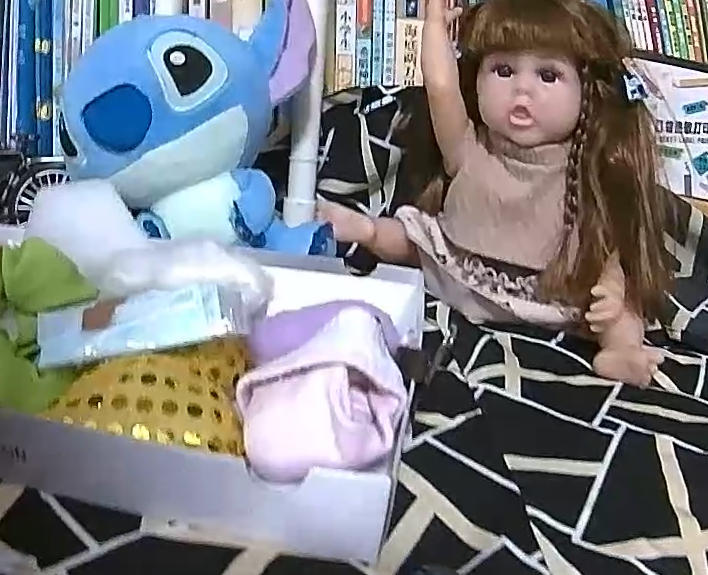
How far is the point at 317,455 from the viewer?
25.6 cm

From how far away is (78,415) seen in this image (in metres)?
0.255

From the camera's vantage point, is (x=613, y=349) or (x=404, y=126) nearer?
(x=613, y=349)

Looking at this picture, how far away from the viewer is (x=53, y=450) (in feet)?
0.799

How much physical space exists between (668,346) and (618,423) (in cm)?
13.9

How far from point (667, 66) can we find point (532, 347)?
0.261 metres

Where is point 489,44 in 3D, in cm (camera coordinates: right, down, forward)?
(8.7, -14.7, 43.3)

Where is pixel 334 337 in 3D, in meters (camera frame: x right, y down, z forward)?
(-0.007, 0.018, 0.278)

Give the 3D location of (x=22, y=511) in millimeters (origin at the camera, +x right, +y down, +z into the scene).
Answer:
(-118, 80, 240)

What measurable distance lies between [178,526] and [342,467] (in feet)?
0.201

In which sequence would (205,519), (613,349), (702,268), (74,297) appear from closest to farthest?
1. (205,519)
2. (74,297)
3. (613,349)
4. (702,268)

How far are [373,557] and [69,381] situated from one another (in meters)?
0.143

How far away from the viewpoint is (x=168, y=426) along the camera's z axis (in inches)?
10.06

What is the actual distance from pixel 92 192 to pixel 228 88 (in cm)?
11.0

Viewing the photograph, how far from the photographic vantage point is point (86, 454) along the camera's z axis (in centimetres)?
24.1

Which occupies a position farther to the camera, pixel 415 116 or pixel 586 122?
pixel 415 116

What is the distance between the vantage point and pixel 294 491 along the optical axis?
23.4 cm

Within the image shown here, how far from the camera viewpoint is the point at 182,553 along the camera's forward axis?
23.2 cm

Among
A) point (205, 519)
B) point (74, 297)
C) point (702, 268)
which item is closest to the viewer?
point (205, 519)

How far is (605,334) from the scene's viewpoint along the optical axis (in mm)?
434

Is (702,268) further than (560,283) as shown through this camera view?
Yes

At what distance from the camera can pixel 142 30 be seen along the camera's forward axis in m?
0.439

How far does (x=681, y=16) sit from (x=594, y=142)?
0.768 feet
